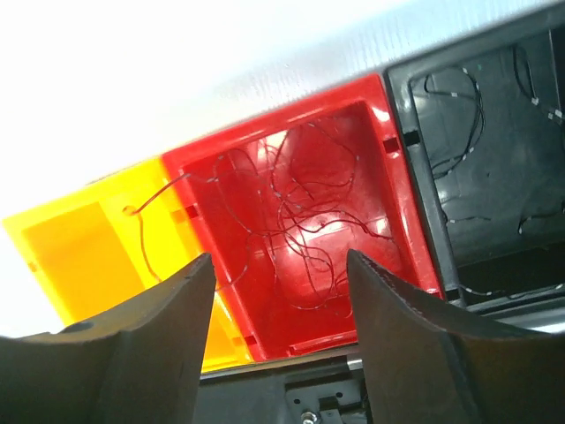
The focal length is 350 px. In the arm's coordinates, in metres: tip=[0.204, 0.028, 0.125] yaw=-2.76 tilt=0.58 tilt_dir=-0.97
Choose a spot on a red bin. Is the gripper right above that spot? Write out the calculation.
Red bin: at (303, 185)
Spot straight below the gripper: (303, 194)
Error right in the picture ≈ 0.000 m
Error up in the picture ≈ 0.008 m
Picture right, in the arm's axes = (cos(yaw), sin(yaw)) = (cos(-2.76), sin(-2.76)) = (-0.928, -0.372)
Picture up, in the arm's axes = (-sin(yaw), cos(yaw)) = (0.372, -0.928)
Move = error right × picture right + error up × picture up = 0.000 × (-0.928, -0.372) + 0.008 × (0.372, -0.928) = (0.003, -0.007) m
Goal = tip + move = (0.204, 0.028) + (0.003, -0.007) = (0.207, 0.021) m
Length of the move = √(0.003² + (-0.007)²) = 0.008 m
Lined up (within 0.02 m)? 0.008 < 0.02, so yes
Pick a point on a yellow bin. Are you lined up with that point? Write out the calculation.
Yellow bin: at (79, 242)
Spot straight below the gripper: (303, 194)
Error right in the picture ≈ -0.162 m
Error up in the picture ≈ -0.032 m
Picture right, in the arm's axes = (cos(yaw), sin(yaw)) = (cos(-2.76), sin(-2.76)) = (-0.928, -0.372)
Picture up, in the arm's axes = (-sin(yaw), cos(yaw)) = (0.372, -0.928)
Move = error right × picture right + error up × picture up = -0.162 × (-0.928, -0.372) + (-0.032) × (0.372, -0.928) = (0.138, 0.090) m
Goal = tip + move = (0.204, 0.028) + (0.138, 0.090) = (0.342, 0.118) m
Length of the move = √(0.138² + 0.090²) = 0.165 m
Lined up (within 0.02 m)? 0.165 ≥ 0.02, so no
